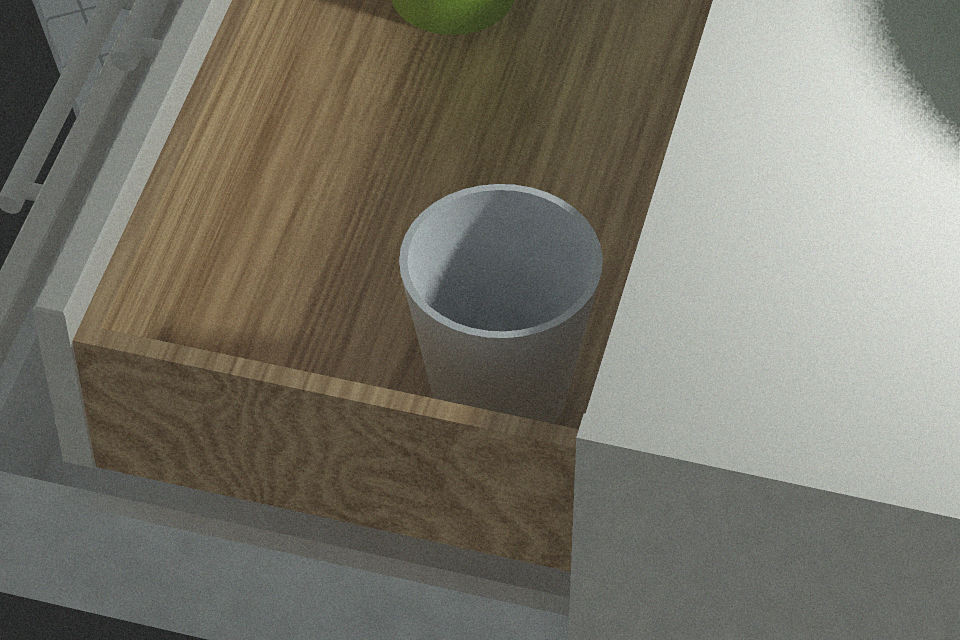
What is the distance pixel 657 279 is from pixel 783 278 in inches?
1.72

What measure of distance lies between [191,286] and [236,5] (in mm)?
112

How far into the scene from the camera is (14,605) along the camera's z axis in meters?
2.22

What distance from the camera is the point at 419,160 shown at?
1.12 m

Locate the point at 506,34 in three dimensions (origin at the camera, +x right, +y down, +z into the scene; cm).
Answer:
(1.1, -12.2, 116.3)

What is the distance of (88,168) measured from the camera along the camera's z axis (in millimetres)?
1146

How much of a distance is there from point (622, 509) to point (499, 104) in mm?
267

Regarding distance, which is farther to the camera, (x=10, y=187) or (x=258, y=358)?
(x=10, y=187)

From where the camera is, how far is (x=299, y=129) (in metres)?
1.13

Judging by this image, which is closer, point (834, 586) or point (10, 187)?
point (834, 586)

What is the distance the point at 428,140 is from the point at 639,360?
0.768ft

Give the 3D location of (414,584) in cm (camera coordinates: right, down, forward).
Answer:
(-2.5, 9.9, 102.5)

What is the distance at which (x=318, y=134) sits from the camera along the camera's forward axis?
112.6 centimetres

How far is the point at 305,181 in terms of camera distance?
1.11 metres

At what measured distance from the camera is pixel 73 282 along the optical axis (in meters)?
0.96

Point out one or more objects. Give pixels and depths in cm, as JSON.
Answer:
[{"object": "cup", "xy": [501, 286], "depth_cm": 103.4}]

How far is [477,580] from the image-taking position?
1024 millimetres

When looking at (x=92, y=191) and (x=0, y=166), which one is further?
(x=0, y=166)
